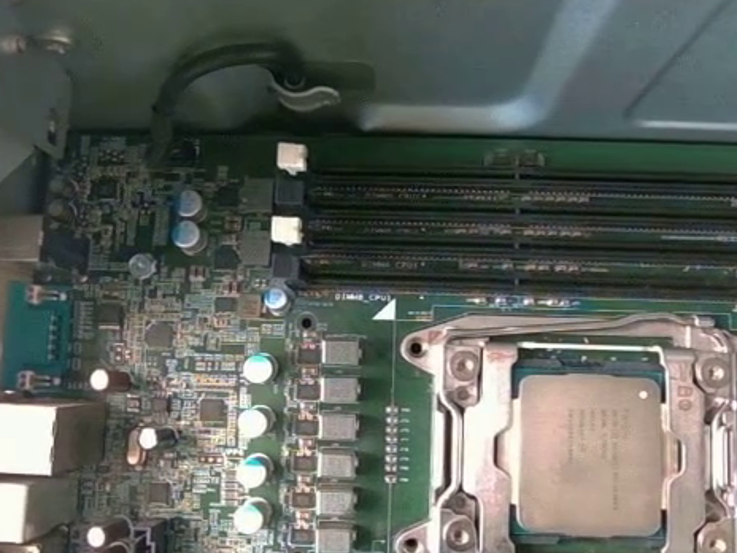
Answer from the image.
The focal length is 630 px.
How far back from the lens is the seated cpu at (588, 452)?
Somewhere near 16.6 centimetres.
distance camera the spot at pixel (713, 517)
Depth: 16.6 centimetres.
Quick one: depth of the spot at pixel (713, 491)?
It's roughly 16.6 centimetres from the lens.
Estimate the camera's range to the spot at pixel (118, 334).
It's 18.5 centimetres away.
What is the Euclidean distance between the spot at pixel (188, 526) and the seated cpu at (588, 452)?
I get 11.3 centimetres.
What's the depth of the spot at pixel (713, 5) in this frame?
Estimated at 12.6 centimetres.
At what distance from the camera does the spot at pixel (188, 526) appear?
It's 17.5 centimetres away.
